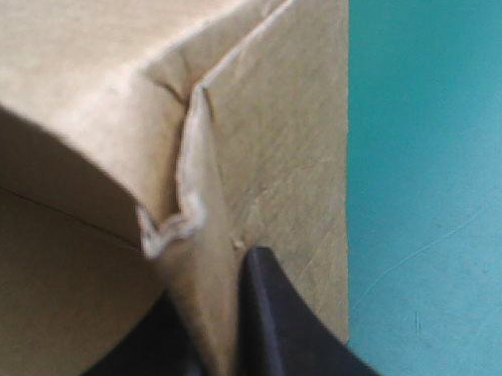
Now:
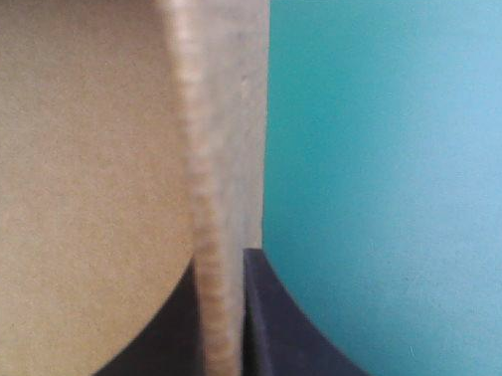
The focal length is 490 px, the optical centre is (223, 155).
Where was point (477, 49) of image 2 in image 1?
out of view
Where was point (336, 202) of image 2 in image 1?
[374, 90]
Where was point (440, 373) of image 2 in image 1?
[476, 356]
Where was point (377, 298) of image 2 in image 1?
[395, 220]
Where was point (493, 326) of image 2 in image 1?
out of view
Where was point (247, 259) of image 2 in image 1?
on the gripper
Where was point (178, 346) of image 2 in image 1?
on the gripper
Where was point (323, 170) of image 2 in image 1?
[369, 52]
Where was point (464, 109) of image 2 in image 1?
out of view
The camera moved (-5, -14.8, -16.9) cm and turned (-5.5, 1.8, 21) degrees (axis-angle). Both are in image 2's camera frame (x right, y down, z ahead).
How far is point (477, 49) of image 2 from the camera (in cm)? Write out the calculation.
Same point in image 1: out of view, so can't triangulate
Depth by eye ≈ 48.8 cm
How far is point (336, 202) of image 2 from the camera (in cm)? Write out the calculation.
Same point in image 1: (374, 90)
Lens distortion: small
Without the rotation = (374, 90) rotated by (5.5, -1.8, -21) degrees = (319, -5)
Parallax in y = -5 - 202 = -207 px
Pixels from centre = -5 - 155 = -160 px
Depth = (focal length · move down - pixels from centre · move ahead) / parallax = (490 · (-14.8) - (-160) · (-16.9)) / (-207) = (-7252 - 2704) / (-207) = -9956 / (-207) = 48.1 cm
